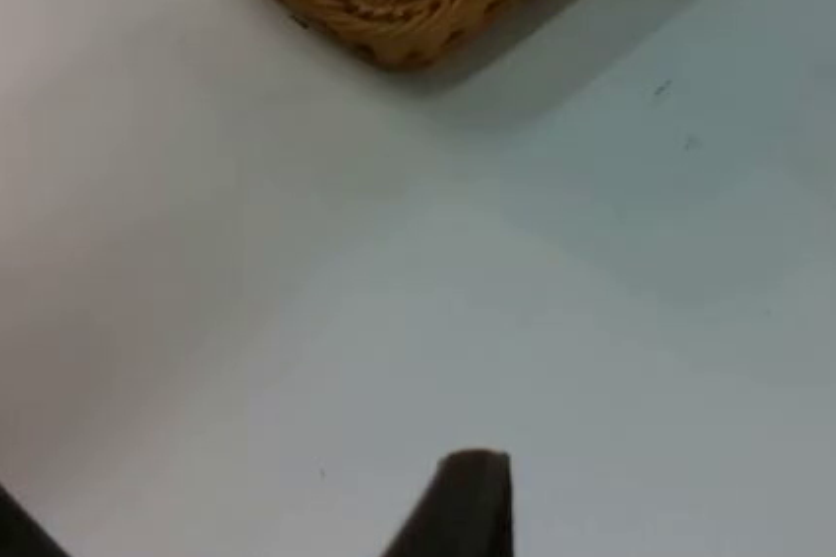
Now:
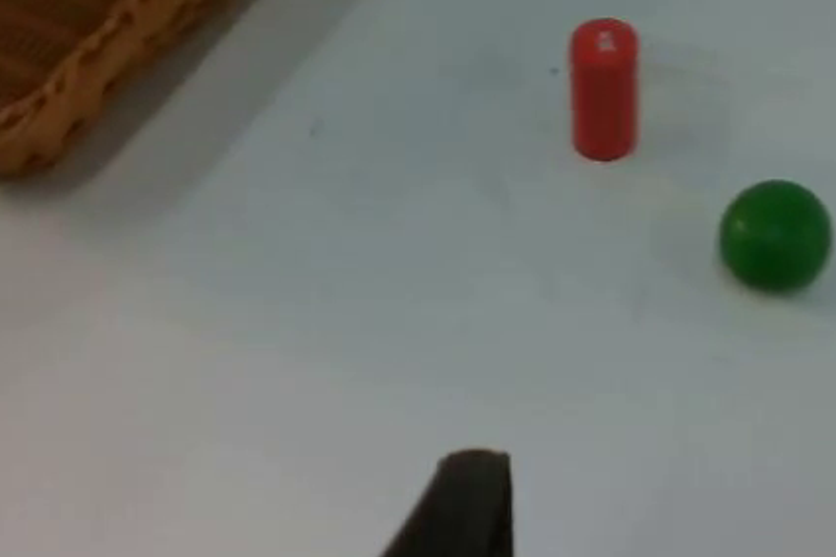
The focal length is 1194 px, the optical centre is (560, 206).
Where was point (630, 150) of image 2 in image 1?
out of view
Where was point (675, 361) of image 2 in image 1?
out of view
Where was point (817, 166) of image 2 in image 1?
out of view
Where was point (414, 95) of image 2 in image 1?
[762, 79]
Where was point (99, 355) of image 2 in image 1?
[428, 247]
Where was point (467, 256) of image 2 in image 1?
[782, 247]
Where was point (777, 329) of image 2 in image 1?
out of view
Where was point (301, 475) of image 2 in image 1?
[584, 407]
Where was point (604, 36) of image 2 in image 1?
out of view
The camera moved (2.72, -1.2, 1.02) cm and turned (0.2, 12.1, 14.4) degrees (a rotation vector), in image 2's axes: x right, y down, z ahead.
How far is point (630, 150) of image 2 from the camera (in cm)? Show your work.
In image 1: out of view, so can't triangulate
Estimated depth ≈ 52.6 cm
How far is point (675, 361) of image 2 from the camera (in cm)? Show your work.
In image 1: out of view, so can't triangulate
Estimated depth ≈ 45.6 cm
